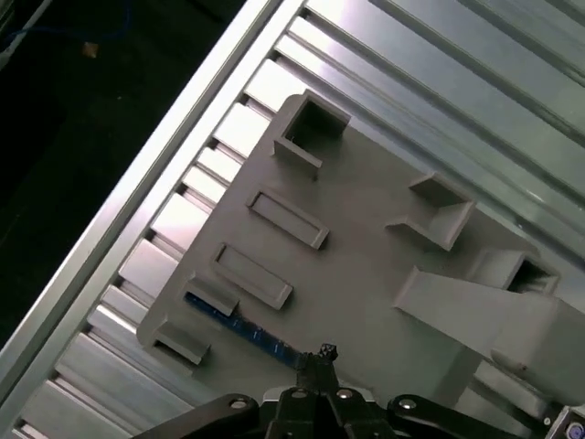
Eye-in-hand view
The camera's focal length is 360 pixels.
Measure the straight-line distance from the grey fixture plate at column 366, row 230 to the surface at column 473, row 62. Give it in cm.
roughly 15.2 cm

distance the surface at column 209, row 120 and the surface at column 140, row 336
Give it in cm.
roughly 16.0 cm

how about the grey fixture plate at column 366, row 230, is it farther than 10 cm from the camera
yes

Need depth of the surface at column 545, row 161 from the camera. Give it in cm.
roughly 26.8 cm

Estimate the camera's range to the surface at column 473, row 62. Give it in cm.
roughly 26.9 cm

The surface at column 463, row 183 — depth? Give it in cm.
roughly 26.7 cm

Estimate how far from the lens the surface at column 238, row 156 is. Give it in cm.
roughly 26.4 cm

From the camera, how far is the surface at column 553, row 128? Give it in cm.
roughly 26.9 cm

